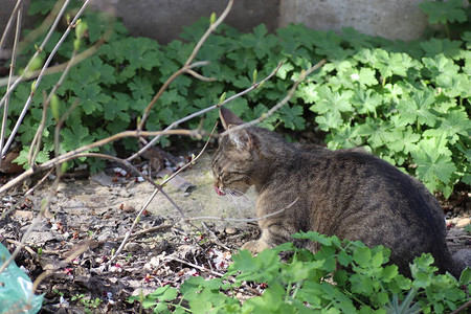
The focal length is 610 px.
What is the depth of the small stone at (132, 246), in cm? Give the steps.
Endpoints: (123, 248), (140, 247)
True size ≈ 11.4 cm
Size in pixels = √((140 - 123)² + (248 - 247)²) = 17 px
Depth = focal length · true size / size in pixels = 610 · 11.4 / 17 = 409.1 cm
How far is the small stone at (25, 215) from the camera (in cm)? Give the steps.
Endpoints: (14, 213), (33, 216)
True size ≈ 14.0 cm
Size in pixels = √((33 - 14)² + (216 - 213)²) = 19 px
Depth = focal length · true size / size in pixels = 610 · 14.0 / 19 = 449.5 cm
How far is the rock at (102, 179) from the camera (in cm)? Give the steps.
Endpoints: (91, 175), (113, 185)
True size ≈ 20.0 cm
Size in pixels = √((113 - 91)² + (185 - 175)²) = 24 px
Depth = focal length · true size / size in pixels = 610 · 20.0 / 24 = 508.3 cm
